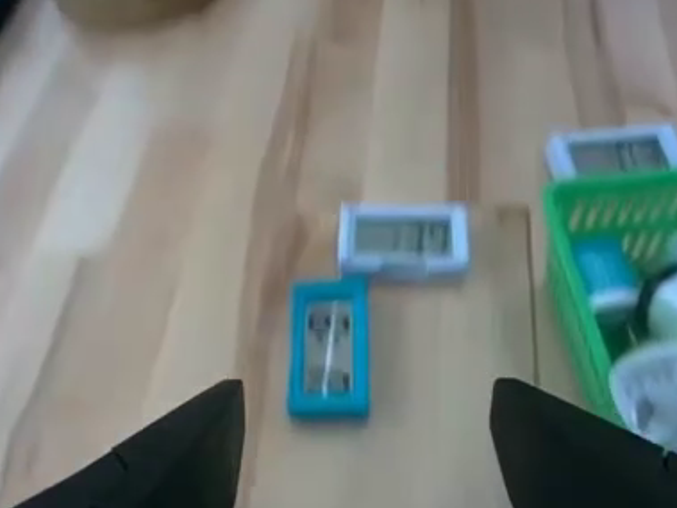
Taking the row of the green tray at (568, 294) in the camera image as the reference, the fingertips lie below it.
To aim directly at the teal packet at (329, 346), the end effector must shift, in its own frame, down.
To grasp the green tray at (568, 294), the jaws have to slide right.
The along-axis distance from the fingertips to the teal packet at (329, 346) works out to 5.3 inches.
